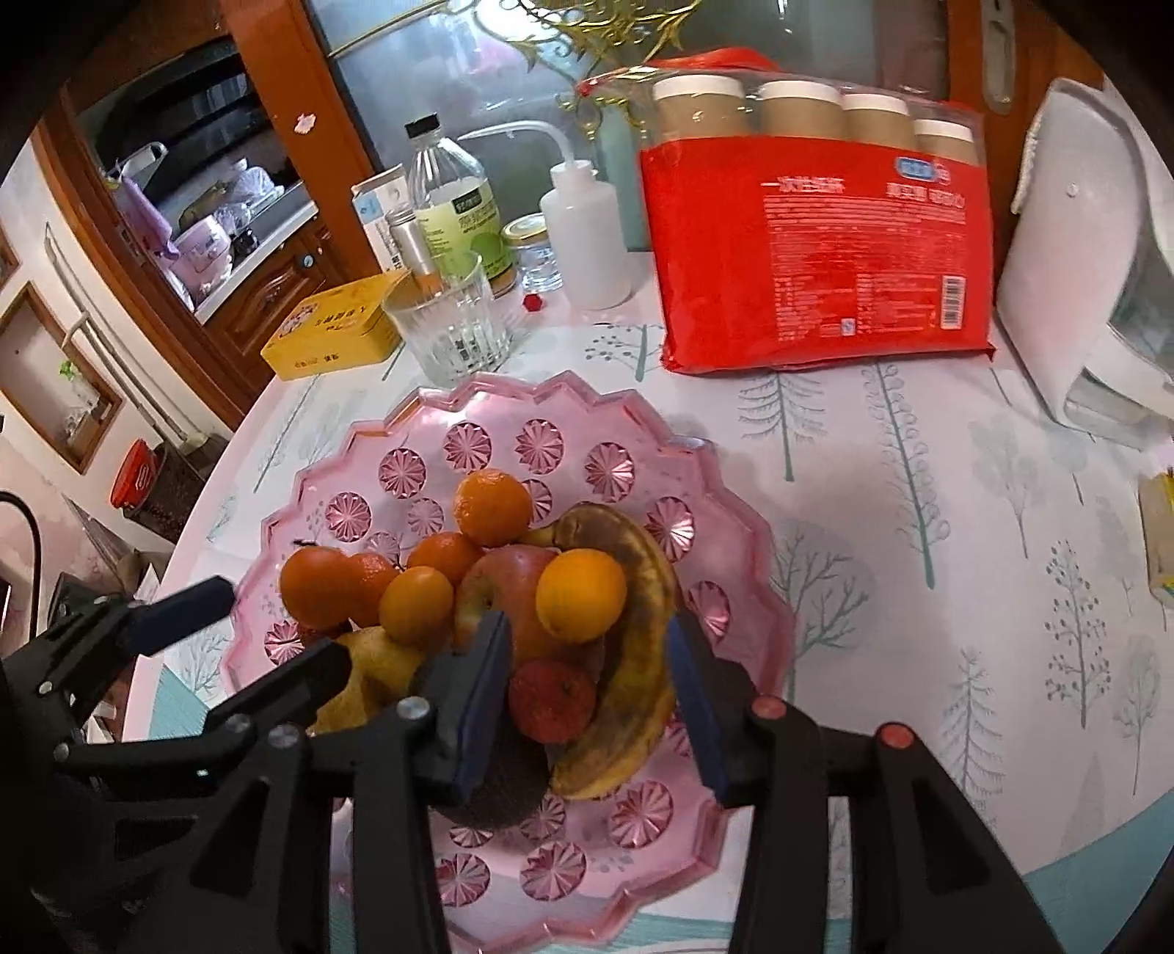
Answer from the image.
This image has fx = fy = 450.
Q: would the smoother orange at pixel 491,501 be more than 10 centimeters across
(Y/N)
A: N
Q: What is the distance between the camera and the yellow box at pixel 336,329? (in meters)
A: 0.359 meters
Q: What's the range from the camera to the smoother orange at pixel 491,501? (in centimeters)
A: 21.2 centimeters
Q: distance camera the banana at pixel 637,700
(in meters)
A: 0.150 meters
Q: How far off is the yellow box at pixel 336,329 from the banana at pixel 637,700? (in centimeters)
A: 41.1 centimeters
